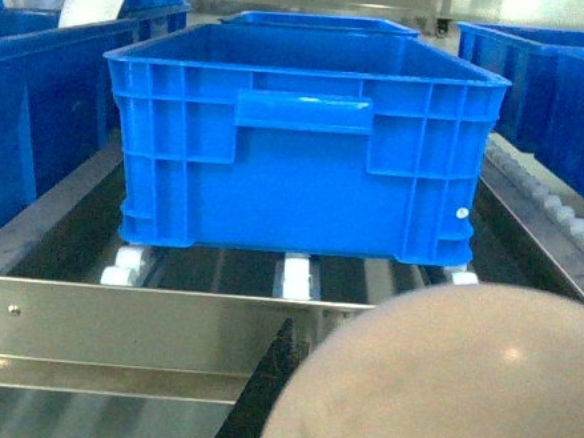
Check whether the distance from the camera to the spot at pixel 269,165 is below 0.54 metres. Write 1 for yes and 0 for no.
Answer: 1
Check whether the distance from the camera to the tray at 303,183 is below 1 metre. Write 1 for yes and 0 for no.
Answer: 1
Check whether the distance from the camera to the spot at pixel 3,172 is below 0.3 metres. Write 1 for yes and 0 for no.
Answer: 0
Check whether the distance from the camera to the spot at pixel 319,179 is below 0.62 metres. Write 1 for yes and 0 for no.
Answer: 1
Check whether the distance from the camera to the spot at pixel 61,81 is below 0.4 metres. Write 1 for yes and 0 for no.
Answer: 0
Check whether the distance from the camera to the spot at pixel 228,200 is below 0.2 metres. Write 1 for yes and 0 for no.
Answer: 0
please estimate depth for the spot at pixel 321,326
Answer: approx. 0.390 metres
